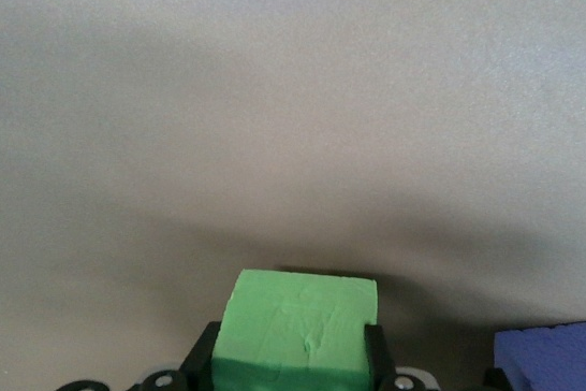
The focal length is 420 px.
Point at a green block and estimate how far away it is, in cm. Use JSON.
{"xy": [290, 362], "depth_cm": 13.0}
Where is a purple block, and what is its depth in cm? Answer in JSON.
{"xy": [579, 378], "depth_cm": 18.4}
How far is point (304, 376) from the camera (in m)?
0.128
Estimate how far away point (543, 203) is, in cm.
19.8
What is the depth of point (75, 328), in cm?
22.1
